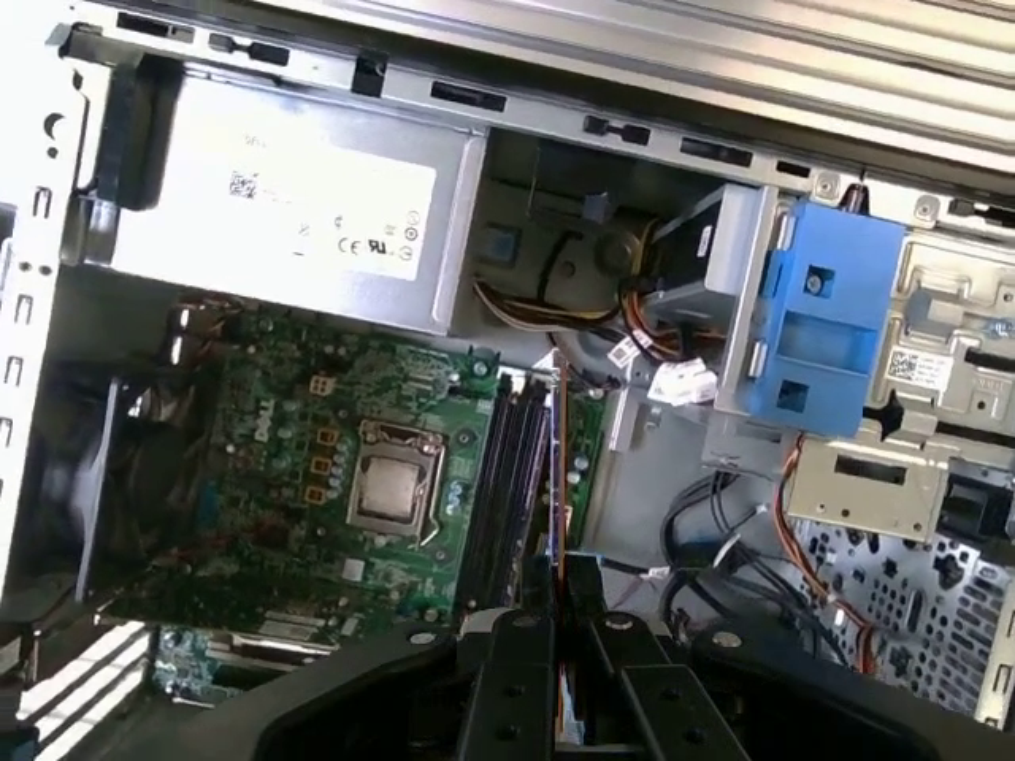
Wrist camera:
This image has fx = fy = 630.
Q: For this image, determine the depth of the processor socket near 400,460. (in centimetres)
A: 38.0 centimetres, roughly.
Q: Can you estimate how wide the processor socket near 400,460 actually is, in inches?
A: 1.9 inches or so.
